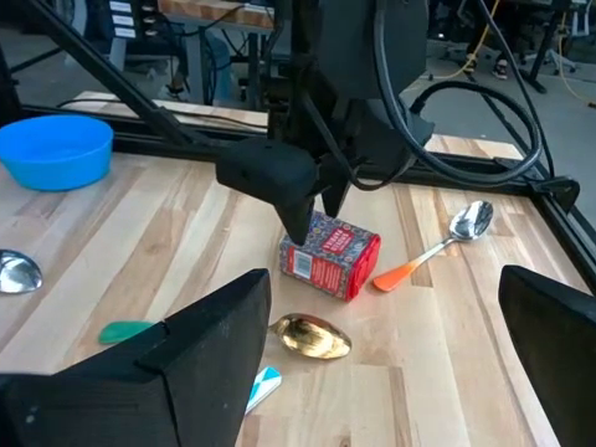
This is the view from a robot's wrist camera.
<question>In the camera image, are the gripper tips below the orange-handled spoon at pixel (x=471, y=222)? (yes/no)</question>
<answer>Yes.</answer>
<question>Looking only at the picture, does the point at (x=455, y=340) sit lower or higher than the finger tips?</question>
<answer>Lower.</answer>
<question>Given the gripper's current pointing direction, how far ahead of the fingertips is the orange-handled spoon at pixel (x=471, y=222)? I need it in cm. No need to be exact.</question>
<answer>36</answer>
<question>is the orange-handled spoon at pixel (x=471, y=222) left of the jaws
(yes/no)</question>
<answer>No.</answer>
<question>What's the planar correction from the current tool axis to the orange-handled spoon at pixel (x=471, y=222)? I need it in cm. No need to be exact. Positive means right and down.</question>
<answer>(12, 12)</answer>
